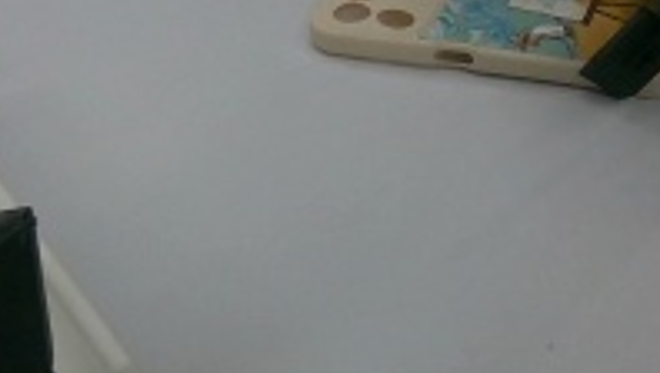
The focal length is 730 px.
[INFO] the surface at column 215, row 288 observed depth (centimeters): 23.9
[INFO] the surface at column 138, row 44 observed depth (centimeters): 35.0
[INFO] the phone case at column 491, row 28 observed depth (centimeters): 33.3
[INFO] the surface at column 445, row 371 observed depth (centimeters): 21.6
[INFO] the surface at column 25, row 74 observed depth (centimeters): 33.0
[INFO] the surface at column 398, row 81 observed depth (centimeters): 32.8
